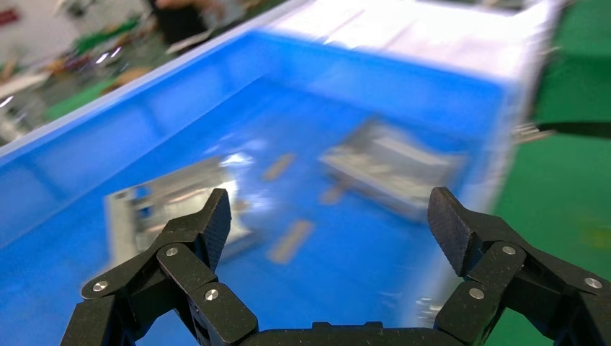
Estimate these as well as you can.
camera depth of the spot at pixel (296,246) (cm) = 29
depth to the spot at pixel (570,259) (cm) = 49
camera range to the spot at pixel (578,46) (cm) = 101
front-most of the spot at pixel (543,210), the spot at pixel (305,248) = spot at pixel (305,248)
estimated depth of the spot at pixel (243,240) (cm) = 30
